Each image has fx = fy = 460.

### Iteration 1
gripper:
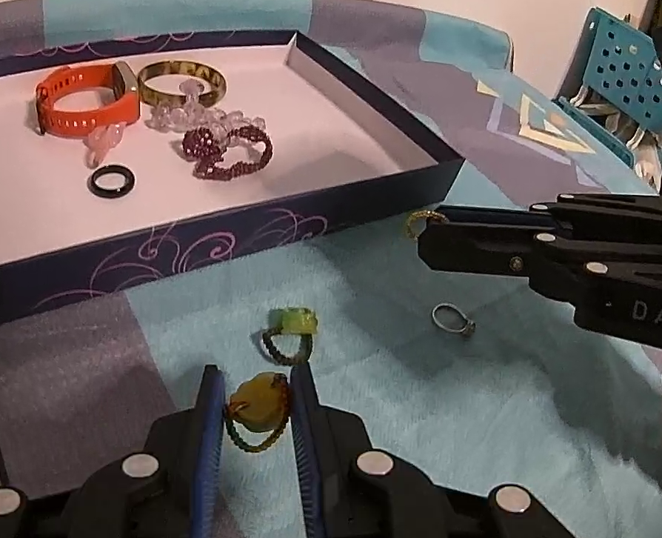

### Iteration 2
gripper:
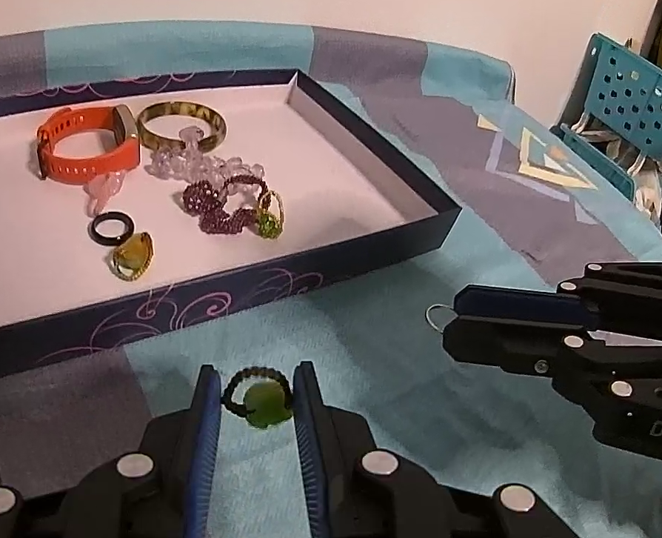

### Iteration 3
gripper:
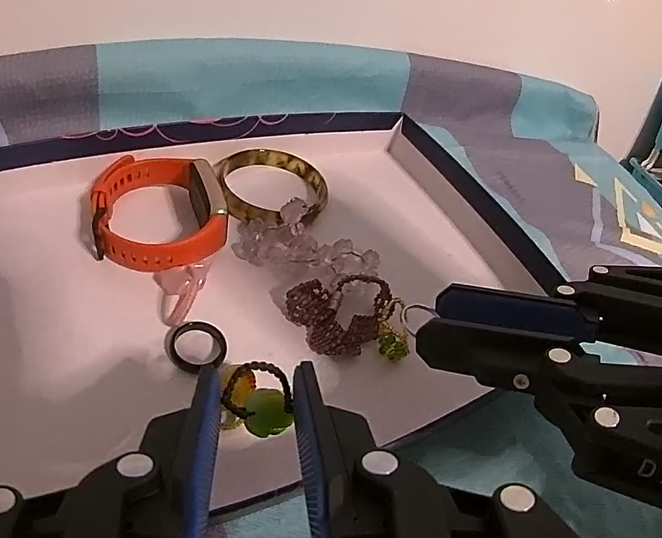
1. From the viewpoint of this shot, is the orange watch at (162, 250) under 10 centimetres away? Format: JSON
{"answer": false}
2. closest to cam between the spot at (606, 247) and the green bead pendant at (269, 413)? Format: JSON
{"answer": "green bead pendant at (269, 413)"}
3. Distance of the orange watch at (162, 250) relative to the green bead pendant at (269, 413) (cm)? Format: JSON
{"answer_cm": 8.8}
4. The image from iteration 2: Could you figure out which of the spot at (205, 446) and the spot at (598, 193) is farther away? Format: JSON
{"answer": "spot at (598, 193)"}
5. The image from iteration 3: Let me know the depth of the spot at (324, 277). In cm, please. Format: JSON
{"answer_cm": 20.9}
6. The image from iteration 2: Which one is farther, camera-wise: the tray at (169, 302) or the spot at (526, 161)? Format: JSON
{"answer": "spot at (526, 161)"}
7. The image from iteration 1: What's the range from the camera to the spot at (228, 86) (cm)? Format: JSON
{"answer_cm": 29.8}
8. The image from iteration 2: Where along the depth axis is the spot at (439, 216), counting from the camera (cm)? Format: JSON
{"answer_cm": 24.5}
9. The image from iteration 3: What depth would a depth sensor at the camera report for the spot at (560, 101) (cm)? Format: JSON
{"answer_cm": 50.1}
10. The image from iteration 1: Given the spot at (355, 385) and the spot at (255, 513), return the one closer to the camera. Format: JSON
{"answer": "spot at (255, 513)"}
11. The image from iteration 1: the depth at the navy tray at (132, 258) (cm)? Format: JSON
{"answer_cm": 15.5}
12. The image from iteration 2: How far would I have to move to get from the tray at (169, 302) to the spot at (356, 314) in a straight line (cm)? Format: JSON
{"answer_cm": 9.3}
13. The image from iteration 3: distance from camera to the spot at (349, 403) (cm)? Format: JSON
{"answer_cm": 17.4}
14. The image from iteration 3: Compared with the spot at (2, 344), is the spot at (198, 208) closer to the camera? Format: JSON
{"answer": false}
